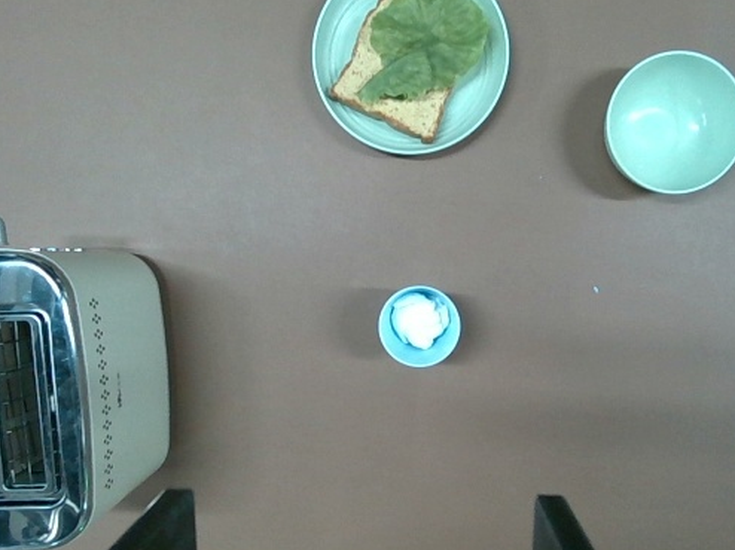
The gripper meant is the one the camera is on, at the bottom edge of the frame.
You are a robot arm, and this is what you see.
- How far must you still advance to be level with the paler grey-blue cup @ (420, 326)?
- Around 42.8 cm to go.
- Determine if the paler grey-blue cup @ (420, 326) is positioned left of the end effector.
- no
